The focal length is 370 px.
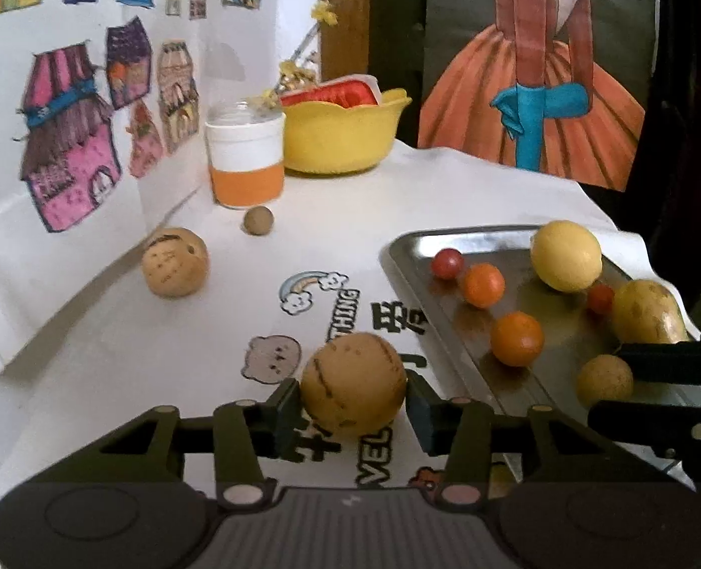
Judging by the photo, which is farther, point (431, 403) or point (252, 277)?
point (252, 277)

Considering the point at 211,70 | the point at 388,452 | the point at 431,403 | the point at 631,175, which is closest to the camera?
the point at 431,403

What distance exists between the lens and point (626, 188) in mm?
781

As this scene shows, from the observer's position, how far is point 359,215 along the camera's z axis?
368 millimetres

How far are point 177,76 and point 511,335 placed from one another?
335 mm

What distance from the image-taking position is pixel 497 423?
9.5cm

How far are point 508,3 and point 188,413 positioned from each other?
35.15 inches

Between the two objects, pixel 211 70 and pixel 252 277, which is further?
pixel 211 70

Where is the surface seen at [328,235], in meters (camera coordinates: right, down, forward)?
(-0.020, -0.044, 0.332)

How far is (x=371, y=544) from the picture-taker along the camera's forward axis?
0.045m

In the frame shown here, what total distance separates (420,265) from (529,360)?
12.2 centimetres

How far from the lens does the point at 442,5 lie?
0.602 meters

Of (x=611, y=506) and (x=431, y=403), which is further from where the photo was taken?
(x=431, y=403)

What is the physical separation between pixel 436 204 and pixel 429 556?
39.1 centimetres

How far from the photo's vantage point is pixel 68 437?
14.4 cm

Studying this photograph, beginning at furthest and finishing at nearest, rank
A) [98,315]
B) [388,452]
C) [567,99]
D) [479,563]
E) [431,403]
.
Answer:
[567,99] > [98,315] > [388,452] > [431,403] > [479,563]

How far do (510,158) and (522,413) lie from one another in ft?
2.540

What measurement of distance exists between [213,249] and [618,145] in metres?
0.962

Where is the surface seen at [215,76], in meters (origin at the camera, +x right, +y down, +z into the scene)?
(-0.147, -0.229, 0.342)

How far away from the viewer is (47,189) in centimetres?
15.7

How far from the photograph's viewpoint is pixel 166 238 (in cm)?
23.2

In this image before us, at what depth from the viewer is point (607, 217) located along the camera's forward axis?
1.333 ft

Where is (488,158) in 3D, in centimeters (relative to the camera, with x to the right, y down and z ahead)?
(32.4, -29.9, 80.1)
